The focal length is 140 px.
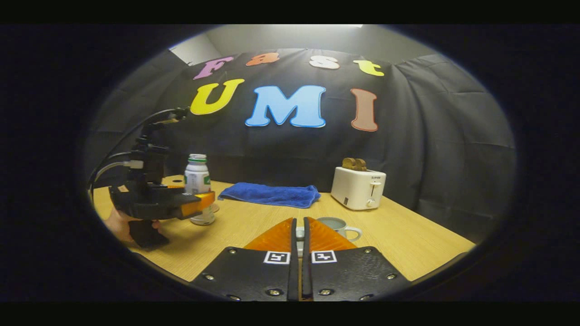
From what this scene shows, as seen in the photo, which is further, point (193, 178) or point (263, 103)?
point (263, 103)

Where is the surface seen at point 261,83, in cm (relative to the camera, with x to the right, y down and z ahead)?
(-14.9, -53.2, 54.0)

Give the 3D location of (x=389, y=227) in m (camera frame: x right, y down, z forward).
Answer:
(0.287, 0.176, 0.278)

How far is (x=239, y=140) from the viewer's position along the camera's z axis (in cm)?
59.1

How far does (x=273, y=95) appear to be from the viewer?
0.547m

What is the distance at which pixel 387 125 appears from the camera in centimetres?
53.3

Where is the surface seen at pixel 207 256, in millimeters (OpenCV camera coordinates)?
(-132, 150, 140)

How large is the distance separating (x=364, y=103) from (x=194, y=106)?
0.970m

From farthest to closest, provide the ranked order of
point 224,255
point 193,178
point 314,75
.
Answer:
point 314,75 > point 193,178 > point 224,255

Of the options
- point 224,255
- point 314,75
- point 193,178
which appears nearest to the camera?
point 224,255

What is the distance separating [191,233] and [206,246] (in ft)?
0.171

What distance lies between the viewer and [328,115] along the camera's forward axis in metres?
0.556

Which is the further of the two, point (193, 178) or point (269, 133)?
point (269, 133)

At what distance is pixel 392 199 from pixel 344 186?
0.380 metres

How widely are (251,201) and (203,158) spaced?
10.41 inches

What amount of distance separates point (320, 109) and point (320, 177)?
1.168ft

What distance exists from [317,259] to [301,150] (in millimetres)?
552

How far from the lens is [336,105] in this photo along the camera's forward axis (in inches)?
21.46

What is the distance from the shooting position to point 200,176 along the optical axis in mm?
206

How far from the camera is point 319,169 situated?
0.598 m

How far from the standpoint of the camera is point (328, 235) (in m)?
0.100

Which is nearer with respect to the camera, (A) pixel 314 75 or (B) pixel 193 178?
(B) pixel 193 178

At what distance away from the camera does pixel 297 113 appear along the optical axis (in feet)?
1.834
